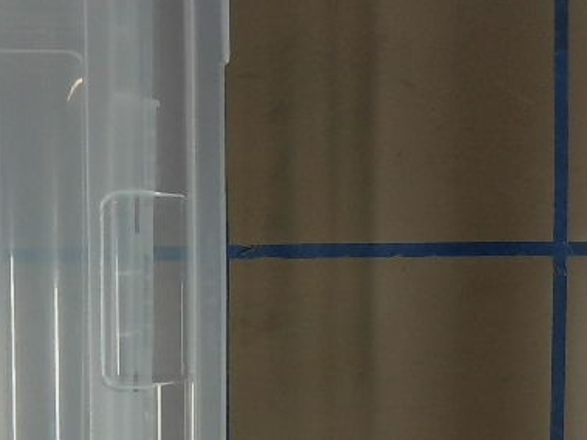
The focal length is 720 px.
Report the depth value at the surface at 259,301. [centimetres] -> 49.4 centimetres, roughly.
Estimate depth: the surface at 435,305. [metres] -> About 0.511 metres from the camera.
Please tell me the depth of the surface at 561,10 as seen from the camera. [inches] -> The depth is 20.8 inches.
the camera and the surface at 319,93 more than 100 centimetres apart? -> no
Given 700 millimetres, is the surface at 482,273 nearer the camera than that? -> yes
